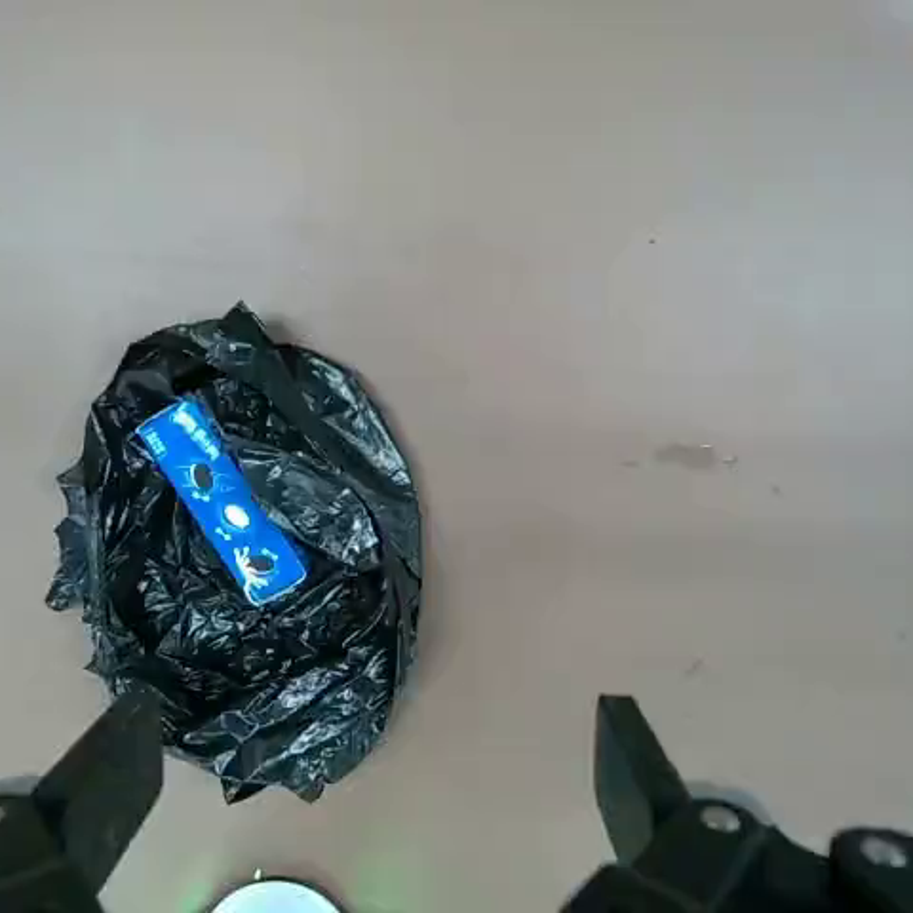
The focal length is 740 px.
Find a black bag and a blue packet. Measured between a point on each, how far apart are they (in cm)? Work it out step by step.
Black bag: pixel (276, 693), depth ≈ 64.1 cm
Blue packet: pixel (183, 442), depth ≈ 58.5 cm
Gap in the image plane ≈ 22.6 cm
Depth gap = 64.1 − 58.5 = 5.6 cm
Distance = √(gap in the image plane² + depth gap²) = √(22.6² + 5.6²) = 23.3 cm
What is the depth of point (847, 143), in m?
0.619
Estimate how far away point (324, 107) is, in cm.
60.2
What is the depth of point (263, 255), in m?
0.623
